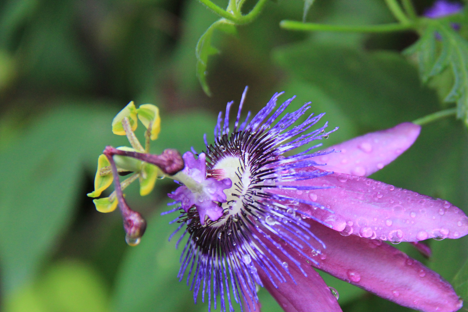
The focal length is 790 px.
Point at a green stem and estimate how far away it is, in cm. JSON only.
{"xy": [343, 27], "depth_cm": 17.9}
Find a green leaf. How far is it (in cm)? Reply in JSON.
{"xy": [360, 82], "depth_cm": 19.9}
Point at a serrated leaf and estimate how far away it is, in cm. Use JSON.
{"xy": [462, 73], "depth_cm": 16.8}
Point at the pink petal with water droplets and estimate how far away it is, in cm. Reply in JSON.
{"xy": [378, 209], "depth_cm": 14.5}
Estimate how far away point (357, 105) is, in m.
0.200
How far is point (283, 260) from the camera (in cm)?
15.0
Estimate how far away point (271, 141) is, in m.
0.160
